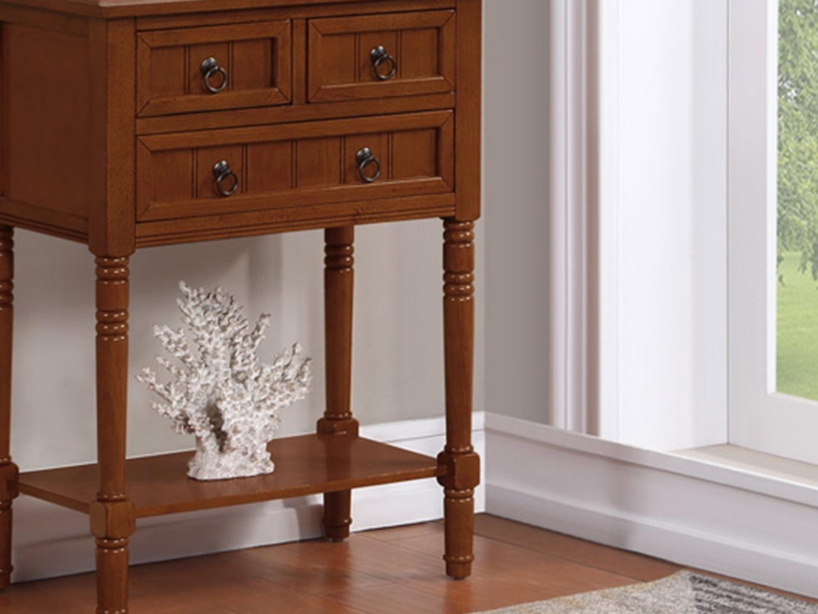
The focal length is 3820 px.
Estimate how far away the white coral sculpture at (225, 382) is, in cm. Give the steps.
Endpoints: (264, 313), (190, 477)
Real size ≈ 28.1 cm
Apparent size = √((264 - 190)² + (477 - 313)²) = 180 px
Distance from the camera = focal length · real size / apparent size = 3820 · 28.1 / 180 = 596.3 cm
